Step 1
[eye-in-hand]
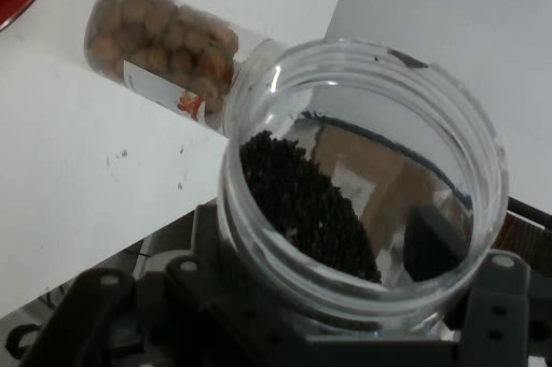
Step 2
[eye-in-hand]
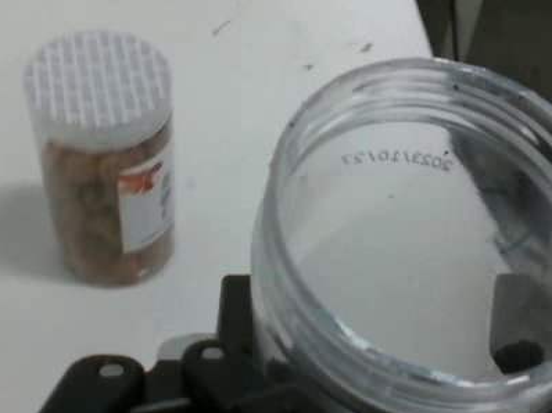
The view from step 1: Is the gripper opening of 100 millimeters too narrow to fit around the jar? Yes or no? No.
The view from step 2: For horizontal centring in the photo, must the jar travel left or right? right
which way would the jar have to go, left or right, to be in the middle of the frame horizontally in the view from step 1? right
